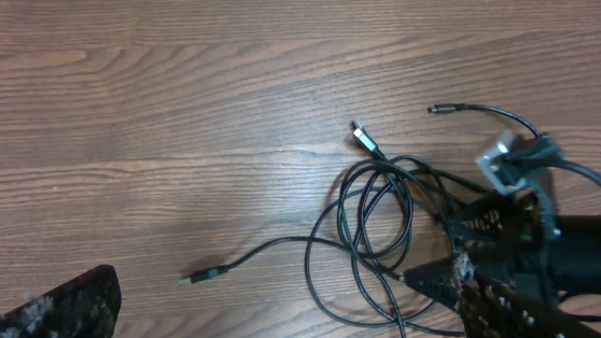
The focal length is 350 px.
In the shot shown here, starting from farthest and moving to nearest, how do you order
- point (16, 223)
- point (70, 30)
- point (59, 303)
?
1. point (70, 30)
2. point (16, 223)
3. point (59, 303)

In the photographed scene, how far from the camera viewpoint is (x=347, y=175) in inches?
15.03

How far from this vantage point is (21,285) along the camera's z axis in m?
0.33

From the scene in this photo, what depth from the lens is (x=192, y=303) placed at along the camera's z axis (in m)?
0.35

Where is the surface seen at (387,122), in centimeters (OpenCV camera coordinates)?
(9.8, -5.3, 39.8)

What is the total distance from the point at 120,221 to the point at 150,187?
0.04 m

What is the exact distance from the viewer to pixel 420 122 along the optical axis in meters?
0.40

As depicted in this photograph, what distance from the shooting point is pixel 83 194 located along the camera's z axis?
349mm

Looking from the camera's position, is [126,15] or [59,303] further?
[126,15]

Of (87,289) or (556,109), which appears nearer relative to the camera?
(87,289)

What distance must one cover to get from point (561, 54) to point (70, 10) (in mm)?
580

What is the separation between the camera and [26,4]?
0.36 m

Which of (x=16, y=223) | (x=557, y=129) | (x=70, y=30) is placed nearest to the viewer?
(x=16, y=223)

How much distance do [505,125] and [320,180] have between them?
233 mm

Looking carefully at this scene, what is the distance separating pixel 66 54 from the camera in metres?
0.36

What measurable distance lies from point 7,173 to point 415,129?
1.420 feet

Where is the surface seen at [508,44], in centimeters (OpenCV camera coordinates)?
(25.6, -15.3, 42.8)

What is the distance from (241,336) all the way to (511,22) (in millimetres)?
483

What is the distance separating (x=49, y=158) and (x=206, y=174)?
0.522 ft

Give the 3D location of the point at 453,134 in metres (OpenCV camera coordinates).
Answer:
(0.178, -0.041, 0.407)

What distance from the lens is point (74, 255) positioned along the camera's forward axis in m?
0.34

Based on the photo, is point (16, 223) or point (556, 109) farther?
point (556, 109)

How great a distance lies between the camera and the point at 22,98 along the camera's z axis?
0.35 meters
